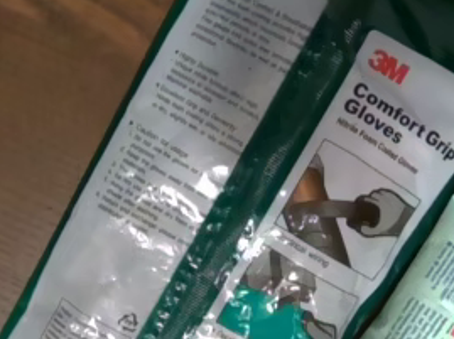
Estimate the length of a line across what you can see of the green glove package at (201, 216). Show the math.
Real size ≈ 12.8 cm
Endpoints: (99, 154), (367, 317)
Size in pixels = √((367 - 99)² + (317 - 154)²) = 314 px
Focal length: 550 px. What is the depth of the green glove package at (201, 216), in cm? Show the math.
Depth = focal length · real size / size in pixels = 550 · 12.8 / 314 = 22.4 cm
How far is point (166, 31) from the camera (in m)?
0.221
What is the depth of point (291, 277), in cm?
21.9
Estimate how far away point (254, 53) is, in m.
0.214
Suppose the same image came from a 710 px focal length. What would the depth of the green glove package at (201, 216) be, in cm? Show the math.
Depth = focal length · real size / size in pixels = 710 · 12.8 / 314 = 28.9 cm
